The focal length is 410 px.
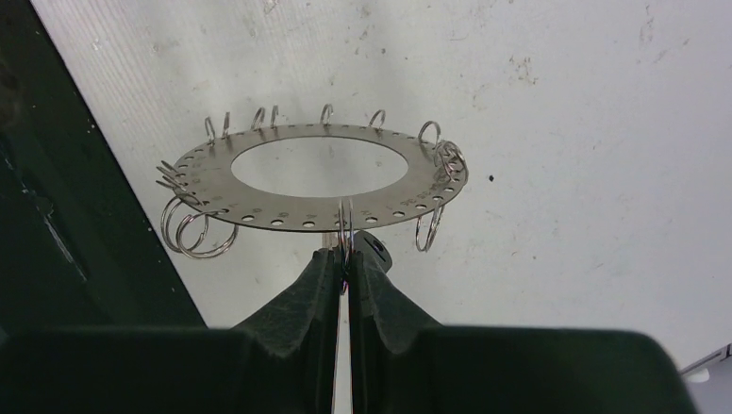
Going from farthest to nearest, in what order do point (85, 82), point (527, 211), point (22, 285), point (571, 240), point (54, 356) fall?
point (571, 240) > point (527, 211) > point (22, 285) > point (85, 82) > point (54, 356)

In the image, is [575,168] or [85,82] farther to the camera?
[575,168]

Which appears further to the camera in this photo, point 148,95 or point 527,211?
point 527,211

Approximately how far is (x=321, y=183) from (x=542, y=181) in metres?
0.24

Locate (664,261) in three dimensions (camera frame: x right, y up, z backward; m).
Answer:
(0.387, -0.071, -0.540)

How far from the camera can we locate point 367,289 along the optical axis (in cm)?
9.8

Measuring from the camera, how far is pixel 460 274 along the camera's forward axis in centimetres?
43.7

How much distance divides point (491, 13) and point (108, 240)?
1.203 feet

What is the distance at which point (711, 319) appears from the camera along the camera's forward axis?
2.032ft

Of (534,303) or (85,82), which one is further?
(534,303)

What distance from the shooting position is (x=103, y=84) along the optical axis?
27.6cm

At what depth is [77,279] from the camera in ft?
1.02

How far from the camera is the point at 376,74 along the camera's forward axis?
1.104ft

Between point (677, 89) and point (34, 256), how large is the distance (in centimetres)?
62.7

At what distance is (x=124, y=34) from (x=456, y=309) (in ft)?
1.29

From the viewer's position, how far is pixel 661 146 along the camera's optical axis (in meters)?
0.47

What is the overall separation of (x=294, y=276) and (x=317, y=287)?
11.18 inches

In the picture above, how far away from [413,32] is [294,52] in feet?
0.33

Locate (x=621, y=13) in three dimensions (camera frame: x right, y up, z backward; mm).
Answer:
(244, 185, -393)

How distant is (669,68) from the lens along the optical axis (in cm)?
43.5

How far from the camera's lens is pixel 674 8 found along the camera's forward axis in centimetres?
41.1

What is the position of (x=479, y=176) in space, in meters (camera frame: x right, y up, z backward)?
(0.111, 0.029, -0.403)

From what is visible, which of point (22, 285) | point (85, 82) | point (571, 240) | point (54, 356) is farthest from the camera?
point (571, 240)
